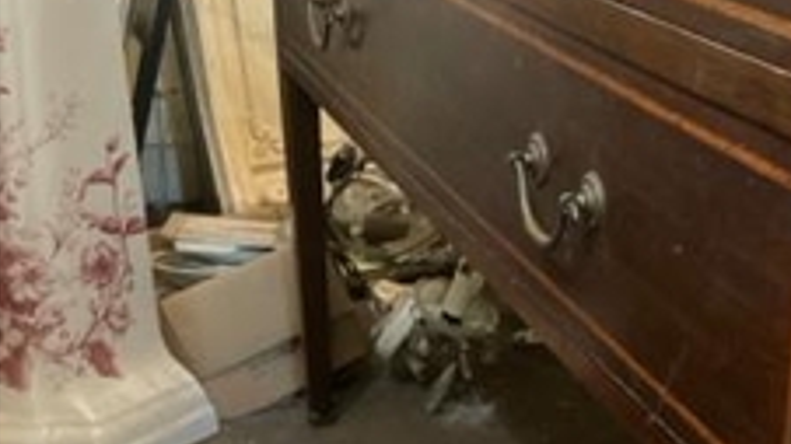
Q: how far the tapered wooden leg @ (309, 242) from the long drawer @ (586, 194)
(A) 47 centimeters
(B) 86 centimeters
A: (B) 86 centimeters
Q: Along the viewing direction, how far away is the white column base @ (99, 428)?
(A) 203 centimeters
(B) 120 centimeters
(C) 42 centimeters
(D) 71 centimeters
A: (A) 203 centimeters
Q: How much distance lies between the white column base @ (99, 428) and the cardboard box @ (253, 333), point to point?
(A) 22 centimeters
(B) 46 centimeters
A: (A) 22 centimeters
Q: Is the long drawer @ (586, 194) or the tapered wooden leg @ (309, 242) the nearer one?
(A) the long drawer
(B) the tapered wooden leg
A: (A) the long drawer
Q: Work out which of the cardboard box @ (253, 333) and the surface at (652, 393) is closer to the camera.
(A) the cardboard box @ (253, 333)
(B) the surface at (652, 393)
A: (B) the surface at (652, 393)
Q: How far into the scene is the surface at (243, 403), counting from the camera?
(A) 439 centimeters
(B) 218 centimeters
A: (B) 218 centimeters
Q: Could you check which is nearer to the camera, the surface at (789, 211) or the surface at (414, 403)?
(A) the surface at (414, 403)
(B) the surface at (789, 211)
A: (B) the surface at (789, 211)
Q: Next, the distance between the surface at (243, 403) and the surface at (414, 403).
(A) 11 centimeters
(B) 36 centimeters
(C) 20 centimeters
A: (C) 20 centimeters
